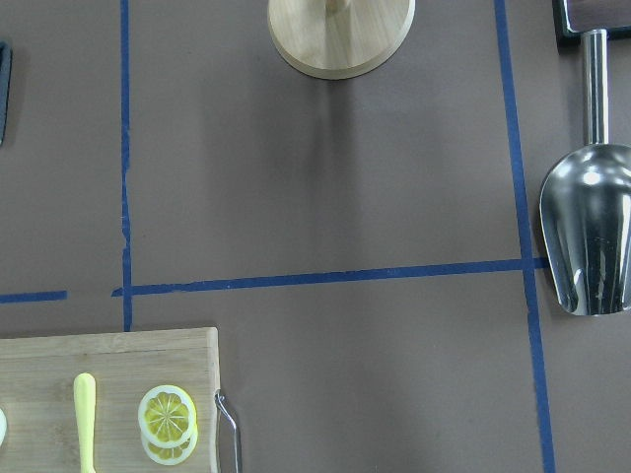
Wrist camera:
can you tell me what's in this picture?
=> a grey-brown surface marked with blue lines, with a metal scoop on the right, a round wooden piece at the top, and a wooden board or tray holding lemon slices and a yellow-handled utensil at the bottom left.
distance from camera to the metal scoop at <589, 232>? Roughly is fine. Tell me briefly.
=> 39 centimetres or so.
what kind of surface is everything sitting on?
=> a plain grey-brown surface with blue lines
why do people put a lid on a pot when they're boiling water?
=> it keeps the heat in so the water boils faster.
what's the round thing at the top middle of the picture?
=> a round light wooden base with a post
